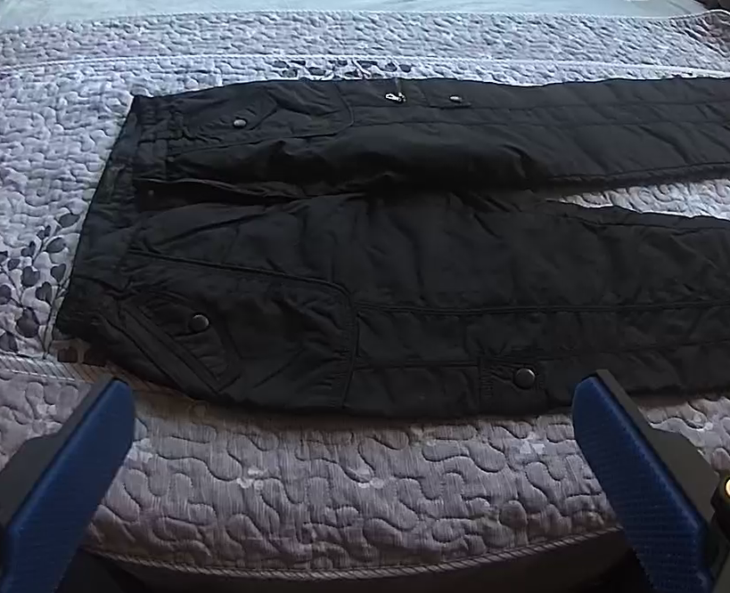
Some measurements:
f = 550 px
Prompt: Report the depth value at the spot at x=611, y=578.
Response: 46.6 cm or so.

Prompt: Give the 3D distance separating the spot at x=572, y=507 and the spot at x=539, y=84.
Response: Estimated: 56.1 cm.

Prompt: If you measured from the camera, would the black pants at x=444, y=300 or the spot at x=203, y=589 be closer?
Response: The spot at x=203, y=589, I think.

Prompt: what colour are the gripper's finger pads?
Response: dark blue

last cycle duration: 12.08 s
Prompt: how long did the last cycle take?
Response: 12.08 s

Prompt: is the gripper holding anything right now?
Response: no, it's empty

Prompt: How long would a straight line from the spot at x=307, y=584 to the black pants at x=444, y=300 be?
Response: They're about 26.4 cm apart.

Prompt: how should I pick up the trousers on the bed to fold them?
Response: Pinch the fabric at an edge such as the waistband, avoiding the snaps and zip, and lift slowly so the quilt underneath doesn't come along.

